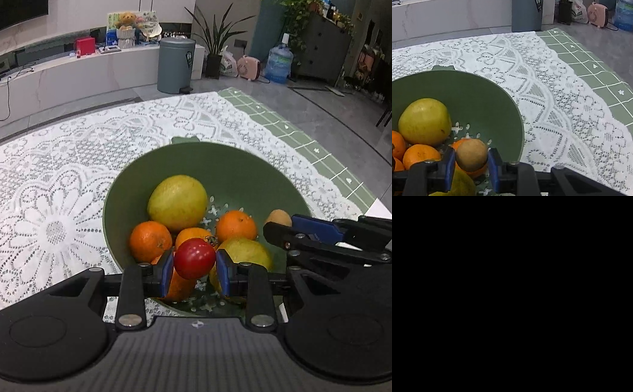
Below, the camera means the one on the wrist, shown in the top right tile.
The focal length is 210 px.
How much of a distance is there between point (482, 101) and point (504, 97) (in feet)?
0.131

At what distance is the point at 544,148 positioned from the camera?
0.272m

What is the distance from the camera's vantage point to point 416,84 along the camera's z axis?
25.1cm

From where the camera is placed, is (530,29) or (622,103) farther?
(530,29)

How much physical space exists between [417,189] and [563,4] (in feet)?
6.684

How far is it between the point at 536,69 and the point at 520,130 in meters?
0.253

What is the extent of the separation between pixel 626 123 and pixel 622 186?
12.4 centimetres

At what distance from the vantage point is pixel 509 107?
219 mm

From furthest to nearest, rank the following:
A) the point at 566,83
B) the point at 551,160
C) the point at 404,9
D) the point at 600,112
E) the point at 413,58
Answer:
the point at 404,9
the point at 413,58
the point at 566,83
the point at 600,112
the point at 551,160

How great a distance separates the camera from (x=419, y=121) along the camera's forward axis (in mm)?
223

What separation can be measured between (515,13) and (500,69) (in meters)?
1.278

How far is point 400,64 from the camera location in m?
0.423

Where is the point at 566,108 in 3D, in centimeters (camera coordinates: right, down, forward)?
(9.0, 1.6, 33.8)

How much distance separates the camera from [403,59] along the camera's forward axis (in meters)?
0.441

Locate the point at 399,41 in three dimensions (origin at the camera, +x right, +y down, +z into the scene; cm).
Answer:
(-90.8, -47.9, 148.3)

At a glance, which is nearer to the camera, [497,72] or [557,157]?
[557,157]

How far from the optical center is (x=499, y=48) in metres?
0.492

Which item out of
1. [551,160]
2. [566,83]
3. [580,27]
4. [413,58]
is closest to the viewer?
[551,160]

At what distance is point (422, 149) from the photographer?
211 mm

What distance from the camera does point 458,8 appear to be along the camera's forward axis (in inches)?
59.55

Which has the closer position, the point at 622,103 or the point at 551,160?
the point at 551,160

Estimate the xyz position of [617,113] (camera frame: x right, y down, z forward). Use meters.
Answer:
(0.189, 0.025, 0.335)

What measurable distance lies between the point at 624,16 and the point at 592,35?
0.632 meters
